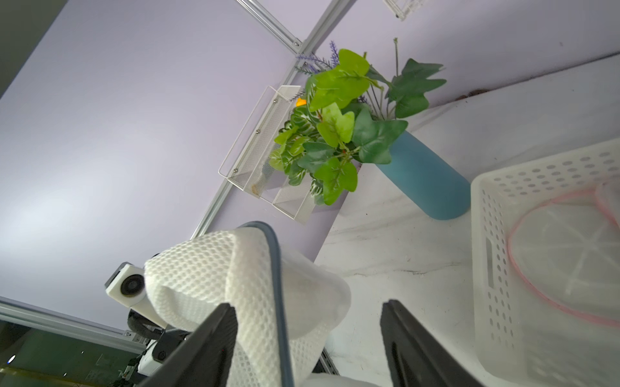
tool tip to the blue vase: 35.6 cm
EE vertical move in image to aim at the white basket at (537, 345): Down
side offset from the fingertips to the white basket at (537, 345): Right: 29.0 cm
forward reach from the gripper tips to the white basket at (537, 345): 10.3 cm
